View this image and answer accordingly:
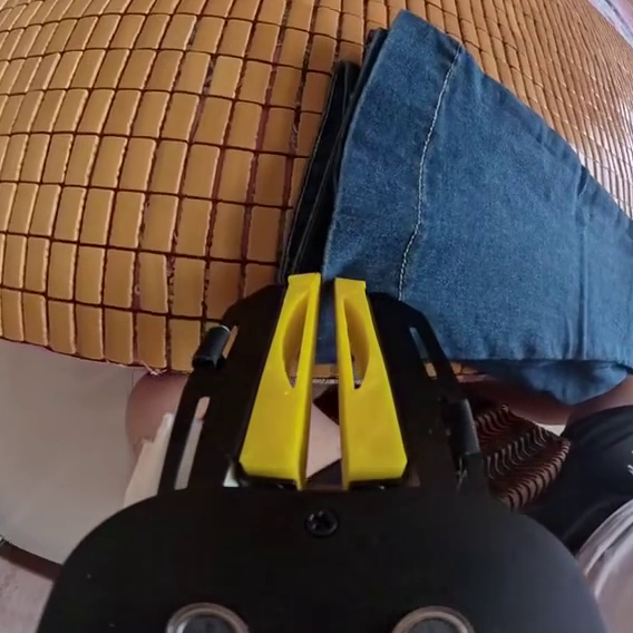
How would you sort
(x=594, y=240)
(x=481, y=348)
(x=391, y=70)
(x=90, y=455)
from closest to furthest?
(x=391, y=70) < (x=481, y=348) < (x=594, y=240) < (x=90, y=455)

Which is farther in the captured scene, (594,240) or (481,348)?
(594,240)

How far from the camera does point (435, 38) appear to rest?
0.623ft

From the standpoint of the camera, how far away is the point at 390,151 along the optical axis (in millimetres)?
196

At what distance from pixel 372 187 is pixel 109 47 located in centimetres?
27.5

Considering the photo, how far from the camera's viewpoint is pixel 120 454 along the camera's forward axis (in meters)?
0.73

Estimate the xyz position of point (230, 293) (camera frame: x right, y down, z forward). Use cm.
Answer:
(-6.4, -1.6, 22.7)

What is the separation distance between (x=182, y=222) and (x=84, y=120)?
13.2cm

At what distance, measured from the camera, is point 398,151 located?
19.7 centimetres

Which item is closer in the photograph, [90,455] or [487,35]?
[487,35]

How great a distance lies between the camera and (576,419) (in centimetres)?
43.8

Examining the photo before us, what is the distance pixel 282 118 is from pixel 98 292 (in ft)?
0.66

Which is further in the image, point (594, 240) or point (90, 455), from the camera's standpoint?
point (90, 455)

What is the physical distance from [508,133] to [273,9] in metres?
0.26

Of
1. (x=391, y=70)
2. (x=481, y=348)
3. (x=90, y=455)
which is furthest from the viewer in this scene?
(x=90, y=455)

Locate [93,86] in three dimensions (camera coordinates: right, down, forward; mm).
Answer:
(-200, -190, 183)

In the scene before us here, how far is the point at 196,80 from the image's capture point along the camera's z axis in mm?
201

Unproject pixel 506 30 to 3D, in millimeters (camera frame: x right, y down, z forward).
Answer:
(276, -407, 275)

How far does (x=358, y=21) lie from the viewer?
22.3 centimetres

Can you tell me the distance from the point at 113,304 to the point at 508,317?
0.33m

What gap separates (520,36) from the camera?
0.28m

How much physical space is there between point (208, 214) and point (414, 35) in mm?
229

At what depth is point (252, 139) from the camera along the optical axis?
220mm
